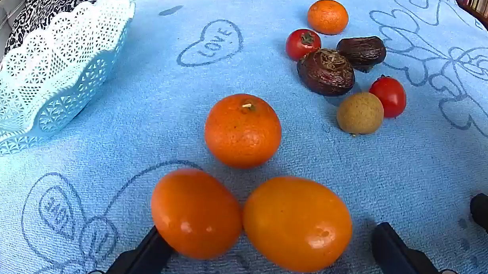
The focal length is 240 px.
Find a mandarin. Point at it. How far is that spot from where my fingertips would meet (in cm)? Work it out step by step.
Where the fingertips would meet: pixel (269, 220), depth ≈ 13.1 cm
Mandarin: pixel (298, 224), depth ≈ 8.4 cm
Ahead = object depth - fingertip depth = 8.4 - 13.1 = -4.7 cm
Right of the fingertips ≈ 1.0 cm
Down from the fingertips ≈ -1.1 cm
Distance = sqrt(ahead^2 + right^2 + down^2) = sqrt((-4.7)^2 + 1.0^2 + (-1.1)^2) = 4.9 cm
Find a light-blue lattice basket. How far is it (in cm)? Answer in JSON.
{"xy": [90, 38], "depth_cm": 20.1}
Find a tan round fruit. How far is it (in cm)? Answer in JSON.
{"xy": [359, 113], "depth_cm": 12.8}
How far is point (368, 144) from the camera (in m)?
0.14
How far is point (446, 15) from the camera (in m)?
0.27
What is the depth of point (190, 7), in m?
0.26
